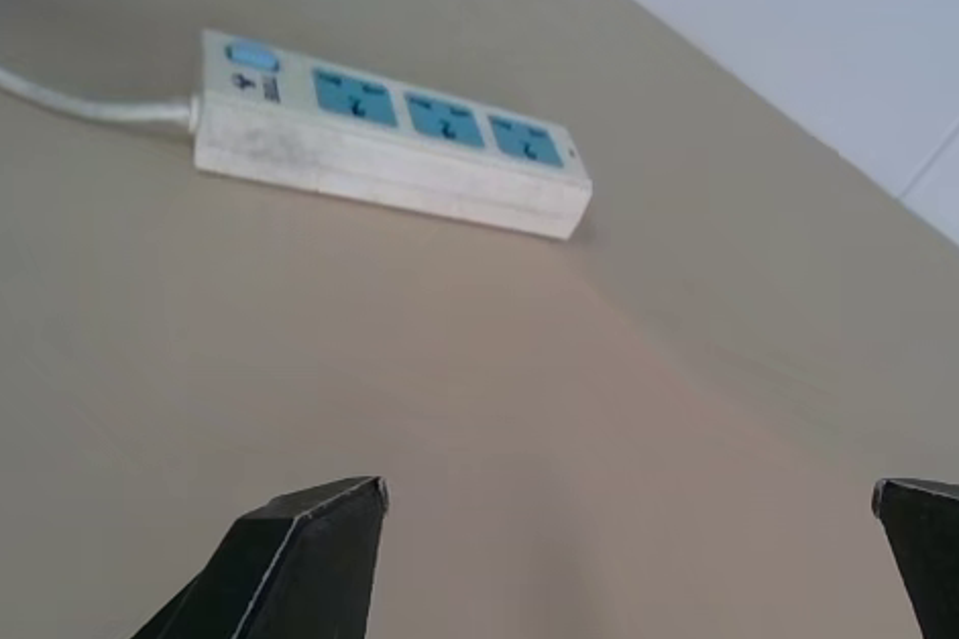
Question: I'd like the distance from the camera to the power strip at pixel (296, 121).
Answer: Roughly 331 mm.

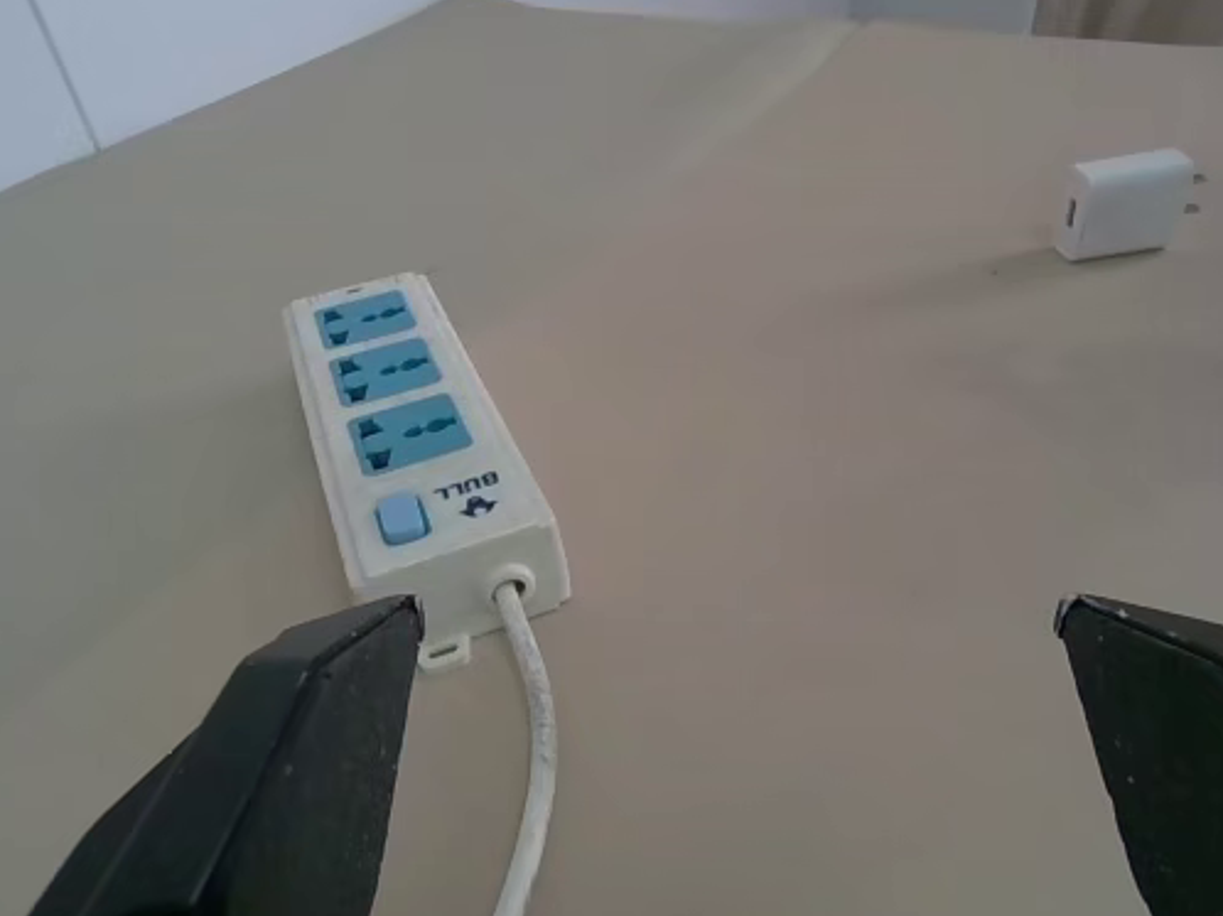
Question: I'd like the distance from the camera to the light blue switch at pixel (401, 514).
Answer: Roughly 257 mm.

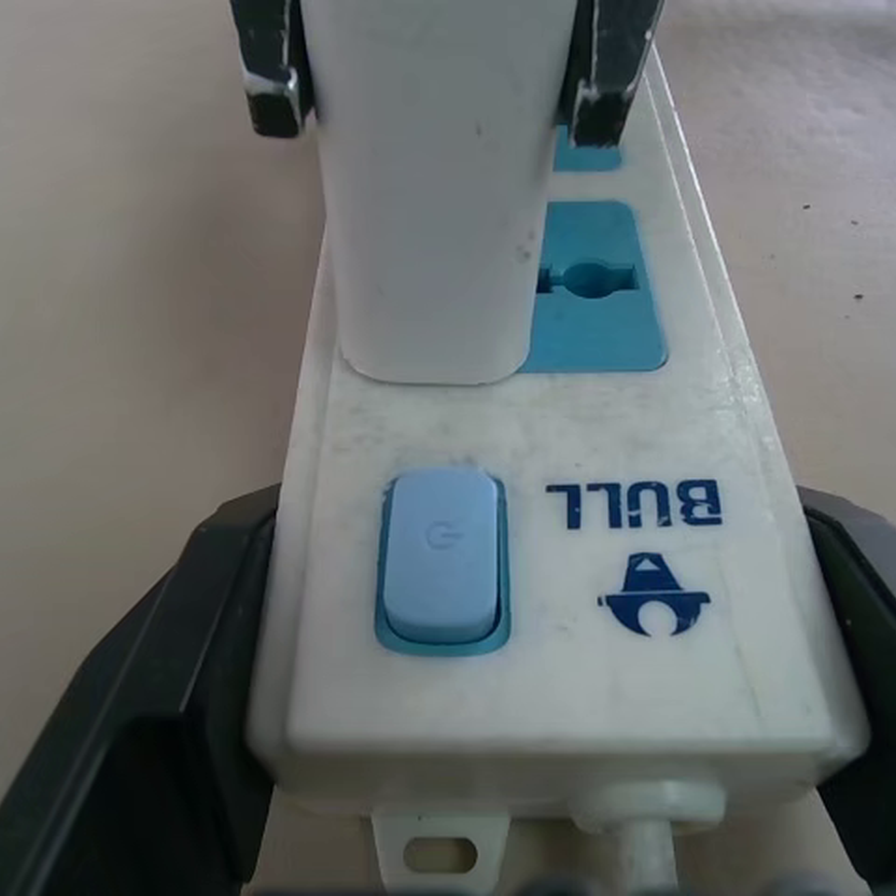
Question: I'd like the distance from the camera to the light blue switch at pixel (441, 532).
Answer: Roughly 75 mm.

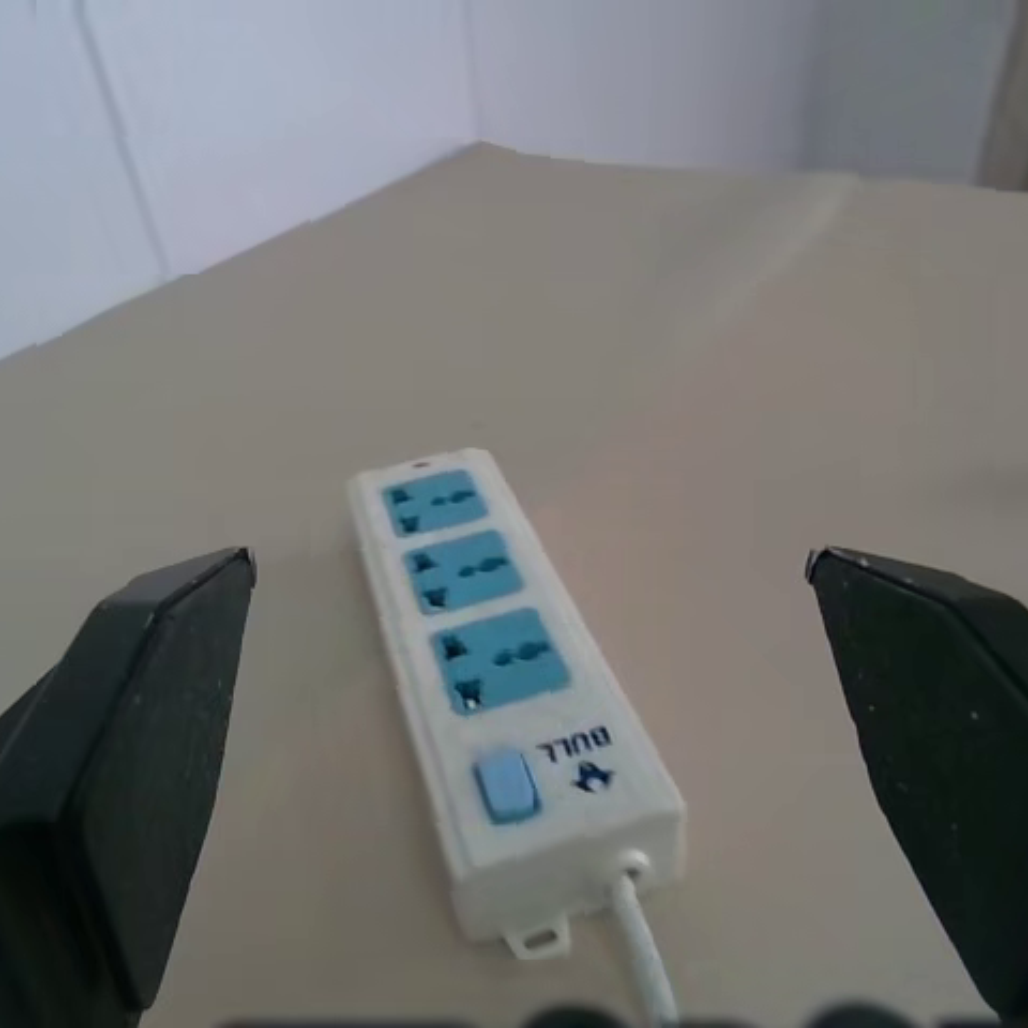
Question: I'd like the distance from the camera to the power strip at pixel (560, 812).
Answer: Roughly 195 mm.

